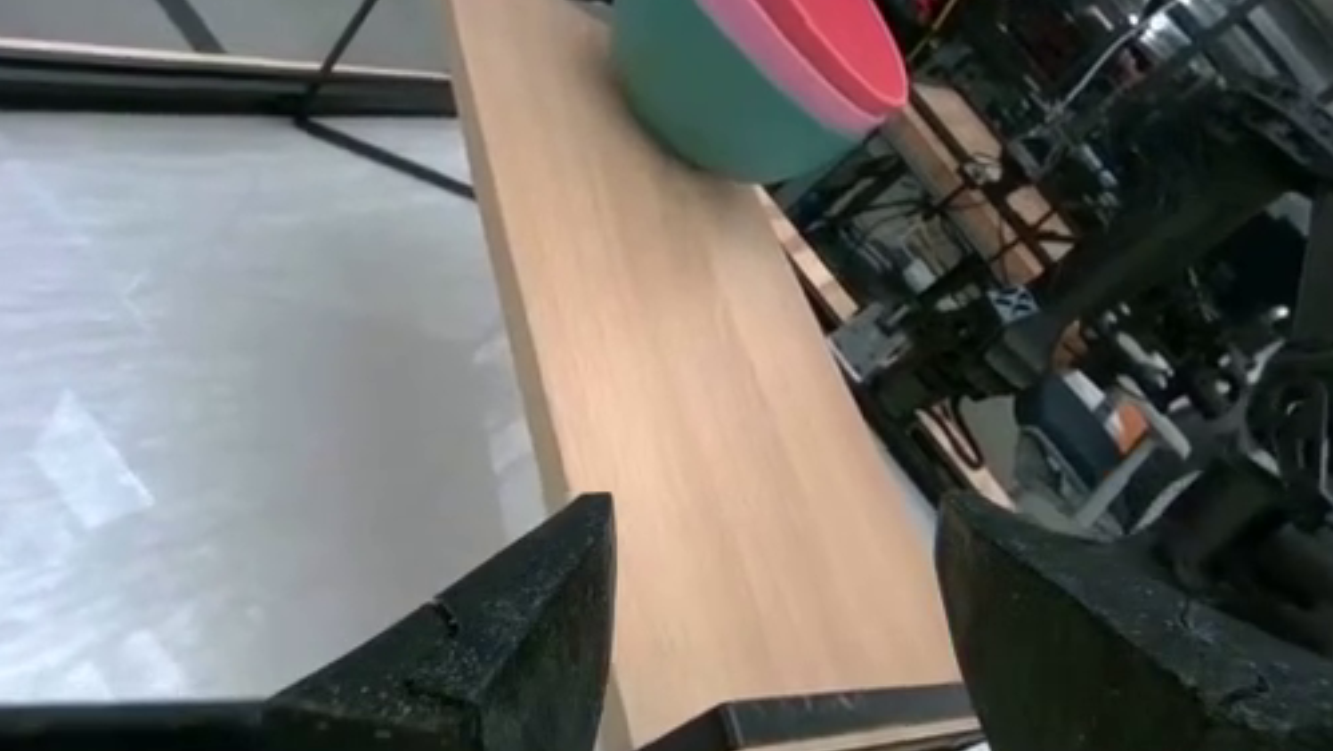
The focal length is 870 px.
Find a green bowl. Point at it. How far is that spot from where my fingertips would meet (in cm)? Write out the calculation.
Where the fingertips would meet: at (780, 534), depth ≈ 11.0 cm
Green bowl: at (725, 118), depth ≈ 40.5 cm
Forward = object depth - fingertip depth = 40.5 - 11.0 = 29.5 cm
Right of the fingertips ≈ 0.2 cm
Down from the fingertips ≈ -14.3 cm
Distance = √(forward² + right² + down²) = √(29.5² + 0.2² + (-14.3)²) = 32.8 cm
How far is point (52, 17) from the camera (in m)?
1.38
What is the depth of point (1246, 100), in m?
0.61
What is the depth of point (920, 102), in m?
2.12
